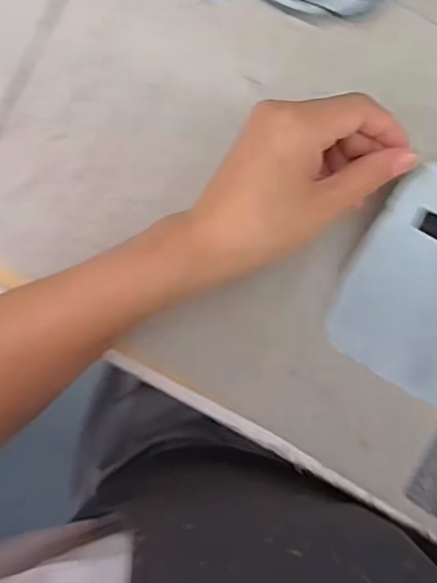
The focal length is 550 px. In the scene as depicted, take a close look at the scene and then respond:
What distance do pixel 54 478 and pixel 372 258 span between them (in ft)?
1.166

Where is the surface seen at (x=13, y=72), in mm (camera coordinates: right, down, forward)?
(-131, -144, 345)

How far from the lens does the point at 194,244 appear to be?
258 millimetres

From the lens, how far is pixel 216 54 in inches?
12.96

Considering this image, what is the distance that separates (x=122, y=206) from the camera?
348 mm

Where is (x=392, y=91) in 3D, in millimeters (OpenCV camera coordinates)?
(114, -131, 328)

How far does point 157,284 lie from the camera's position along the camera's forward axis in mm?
275

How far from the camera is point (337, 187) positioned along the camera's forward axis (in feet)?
0.856

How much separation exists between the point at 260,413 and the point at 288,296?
0.236 ft

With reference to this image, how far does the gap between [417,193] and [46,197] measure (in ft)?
0.746

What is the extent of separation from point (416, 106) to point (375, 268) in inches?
4.35

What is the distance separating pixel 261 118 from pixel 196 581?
191 millimetres

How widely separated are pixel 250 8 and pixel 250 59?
1.38 inches

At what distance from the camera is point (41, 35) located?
339mm

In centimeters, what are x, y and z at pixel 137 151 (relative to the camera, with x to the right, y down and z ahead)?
(-5.0, -9.2, 34.4)

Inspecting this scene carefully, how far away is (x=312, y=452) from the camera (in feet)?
1.150

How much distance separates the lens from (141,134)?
1.122ft

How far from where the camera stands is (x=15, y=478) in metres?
0.521
